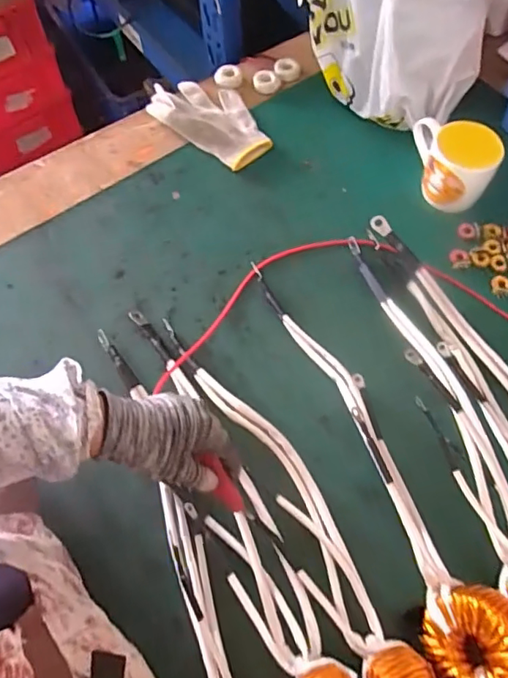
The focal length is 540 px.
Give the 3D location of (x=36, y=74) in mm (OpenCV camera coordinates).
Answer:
(-549, -672, 1312)

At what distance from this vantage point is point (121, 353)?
0.65 m

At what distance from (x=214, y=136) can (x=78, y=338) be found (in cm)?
35.4

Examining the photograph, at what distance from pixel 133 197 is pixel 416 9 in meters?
0.43

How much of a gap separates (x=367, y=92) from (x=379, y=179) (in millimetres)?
123

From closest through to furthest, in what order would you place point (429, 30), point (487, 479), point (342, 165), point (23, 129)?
point (487, 479), point (429, 30), point (342, 165), point (23, 129)

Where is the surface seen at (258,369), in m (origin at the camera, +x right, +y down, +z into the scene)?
(0.005, 0.032, 0.637)

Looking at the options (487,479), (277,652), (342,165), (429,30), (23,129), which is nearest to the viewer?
(277,652)

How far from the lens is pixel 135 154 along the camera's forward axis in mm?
774

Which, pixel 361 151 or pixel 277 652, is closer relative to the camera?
pixel 277 652

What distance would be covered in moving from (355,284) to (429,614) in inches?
14.06

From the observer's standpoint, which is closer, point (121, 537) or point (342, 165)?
point (121, 537)

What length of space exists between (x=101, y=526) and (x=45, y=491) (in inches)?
2.79

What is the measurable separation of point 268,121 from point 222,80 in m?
0.11

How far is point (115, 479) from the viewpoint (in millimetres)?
596

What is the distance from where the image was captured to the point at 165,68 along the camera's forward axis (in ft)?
4.22

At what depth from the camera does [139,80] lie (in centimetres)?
139.1

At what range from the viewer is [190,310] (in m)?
0.67

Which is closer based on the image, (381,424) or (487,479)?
(487,479)

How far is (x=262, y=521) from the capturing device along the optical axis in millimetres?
538

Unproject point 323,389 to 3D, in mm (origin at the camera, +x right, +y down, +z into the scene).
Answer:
(80, 55, 625)

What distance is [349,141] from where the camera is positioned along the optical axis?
78.0 cm

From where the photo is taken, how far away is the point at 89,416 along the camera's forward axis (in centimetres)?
42.6
